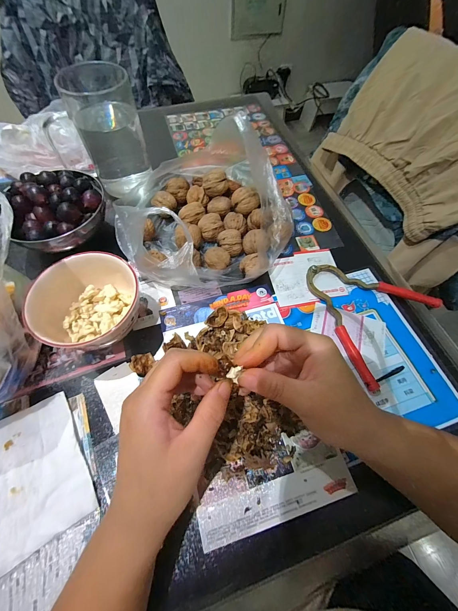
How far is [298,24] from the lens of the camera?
1535 mm

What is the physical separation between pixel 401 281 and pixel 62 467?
49.9cm

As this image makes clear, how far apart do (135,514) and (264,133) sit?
2.081 ft

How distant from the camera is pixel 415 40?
51.7cm

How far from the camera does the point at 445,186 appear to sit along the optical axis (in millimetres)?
482

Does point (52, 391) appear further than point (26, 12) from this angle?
No

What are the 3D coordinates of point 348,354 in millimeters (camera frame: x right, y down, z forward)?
(146, 60, 306)

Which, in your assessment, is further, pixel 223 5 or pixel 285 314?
pixel 223 5

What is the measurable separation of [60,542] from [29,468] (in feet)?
0.233

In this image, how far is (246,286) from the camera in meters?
0.355

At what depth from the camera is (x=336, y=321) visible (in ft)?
1.075

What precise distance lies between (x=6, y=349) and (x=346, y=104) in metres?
0.824

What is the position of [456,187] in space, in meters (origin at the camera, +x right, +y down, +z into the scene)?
(0.425, -0.220, 0.467)

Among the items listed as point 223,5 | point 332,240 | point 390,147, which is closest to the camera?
point 332,240

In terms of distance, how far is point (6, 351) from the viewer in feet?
0.750

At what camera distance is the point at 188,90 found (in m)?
0.984

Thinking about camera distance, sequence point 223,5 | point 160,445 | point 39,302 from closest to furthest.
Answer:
1. point 160,445
2. point 39,302
3. point 223,5

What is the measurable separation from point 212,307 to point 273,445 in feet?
0.577

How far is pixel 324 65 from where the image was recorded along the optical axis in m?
1.703

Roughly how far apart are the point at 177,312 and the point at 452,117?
59.0 centimetres

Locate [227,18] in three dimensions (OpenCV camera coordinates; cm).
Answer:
(-1.0, -163.4, 142.4)

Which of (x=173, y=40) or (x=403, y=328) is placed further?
(x=173, y=40)

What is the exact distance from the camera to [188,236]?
294 millimetres
